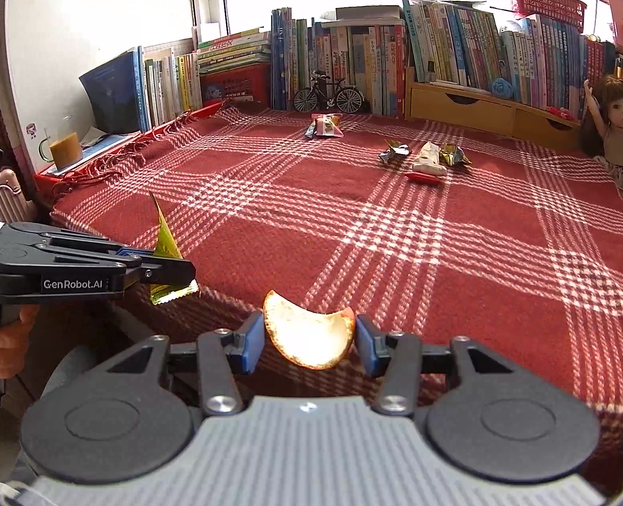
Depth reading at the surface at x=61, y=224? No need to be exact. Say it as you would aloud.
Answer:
fourteen inches
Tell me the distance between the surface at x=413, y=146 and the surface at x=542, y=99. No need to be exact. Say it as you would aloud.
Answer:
sixteen inches
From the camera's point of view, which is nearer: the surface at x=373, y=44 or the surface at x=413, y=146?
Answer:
the surface at x=413, y=146
